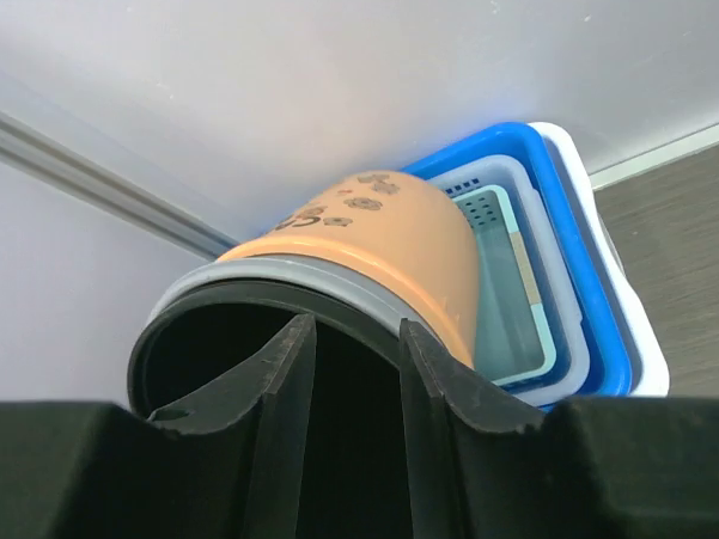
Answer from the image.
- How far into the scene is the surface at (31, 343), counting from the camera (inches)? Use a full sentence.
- Judging by eye, the surface at (31, 343) is 15 inches from the camera.
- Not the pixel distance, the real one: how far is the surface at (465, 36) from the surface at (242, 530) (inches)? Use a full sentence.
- The distance separating the surface at (465, 36) and the surface at (242, 530) is roughly 17 inches.
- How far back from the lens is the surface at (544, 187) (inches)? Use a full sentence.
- The z-distance from the camera to the surface at (544, 187) is 18 inches.
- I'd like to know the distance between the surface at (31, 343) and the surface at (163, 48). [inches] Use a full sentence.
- The distance of the surface at (31, 343) from the surface at (163, 48) is about 11 inches.
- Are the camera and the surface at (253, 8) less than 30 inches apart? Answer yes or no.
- Yes
